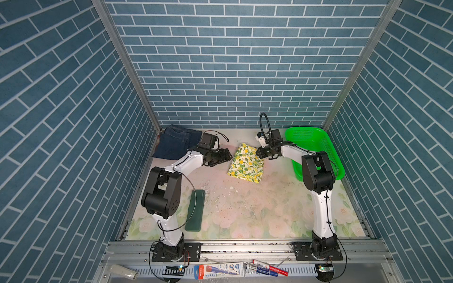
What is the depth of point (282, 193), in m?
0.936
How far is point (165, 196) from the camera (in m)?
0.491
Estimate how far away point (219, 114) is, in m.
1.185
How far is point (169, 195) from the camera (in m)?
0.490
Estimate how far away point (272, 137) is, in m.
0.884
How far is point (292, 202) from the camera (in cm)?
90.0
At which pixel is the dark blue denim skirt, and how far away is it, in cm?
(173, 141), 108.7 cm
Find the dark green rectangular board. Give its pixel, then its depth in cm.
(194, 222), 81.1 cm
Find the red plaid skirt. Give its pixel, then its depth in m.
(159, 136), 1.123 m
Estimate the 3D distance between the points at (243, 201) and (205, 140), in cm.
38.4
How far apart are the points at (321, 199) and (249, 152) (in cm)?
52.6
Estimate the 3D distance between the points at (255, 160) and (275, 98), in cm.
41.1
